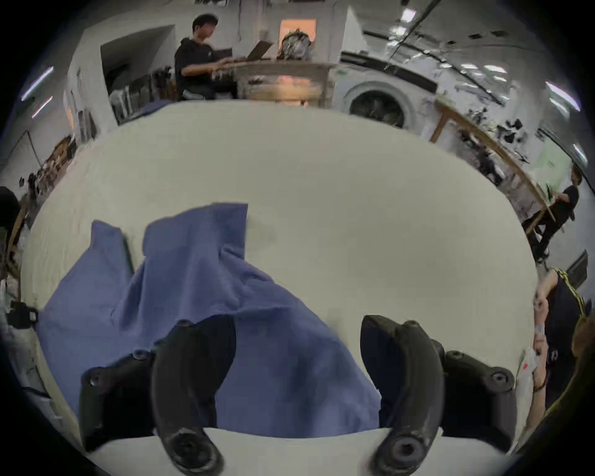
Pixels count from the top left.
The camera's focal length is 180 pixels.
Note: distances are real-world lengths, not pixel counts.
The distance of point (369, 277) from point (262, 143) is about 12.0 inches.
Of the pair point (262, 143) and point (291, 283), the one farther out is point (262, 143).
The distance from point (291, 283) to point (321, 272) is 1.3 inches.
The depth of point (369, 277) is 6.9 inches.
In this photo, of point (400, 202) and point (321, 272), the one closer to the camera is point (321, 272).
